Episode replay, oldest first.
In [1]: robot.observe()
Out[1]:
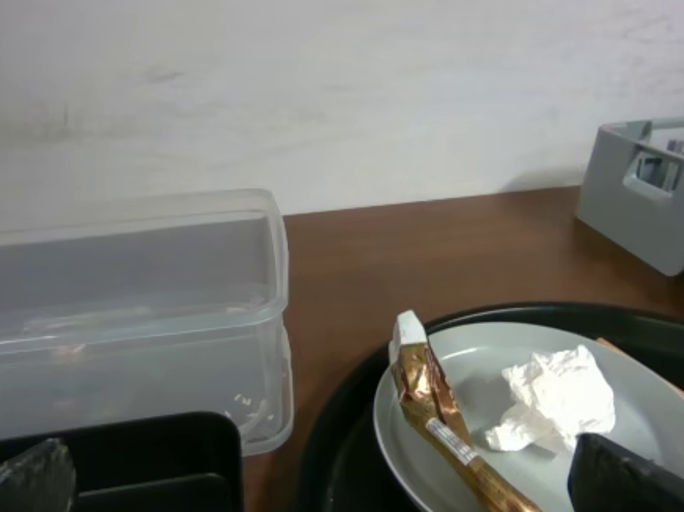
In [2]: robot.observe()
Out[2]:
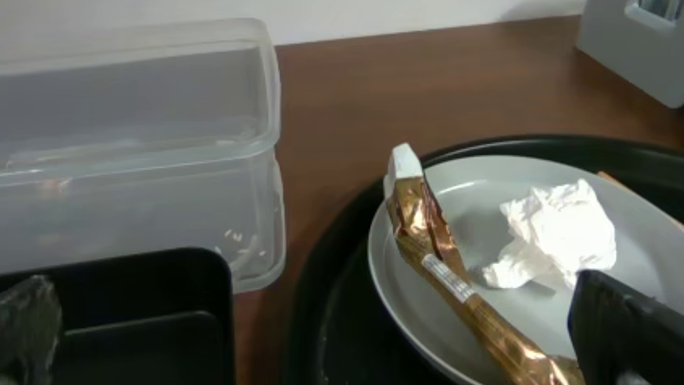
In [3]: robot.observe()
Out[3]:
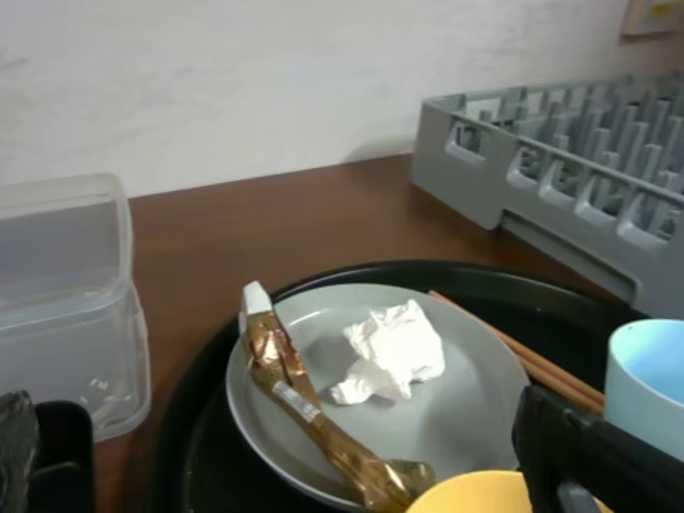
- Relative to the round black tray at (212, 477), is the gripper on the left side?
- nope
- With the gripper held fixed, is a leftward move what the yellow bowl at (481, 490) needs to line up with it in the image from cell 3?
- yep
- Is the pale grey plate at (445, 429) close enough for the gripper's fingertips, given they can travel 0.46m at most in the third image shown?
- yep
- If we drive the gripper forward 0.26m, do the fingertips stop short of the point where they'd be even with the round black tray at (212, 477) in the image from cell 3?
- nope
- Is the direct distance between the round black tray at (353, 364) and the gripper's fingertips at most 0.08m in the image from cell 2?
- nope
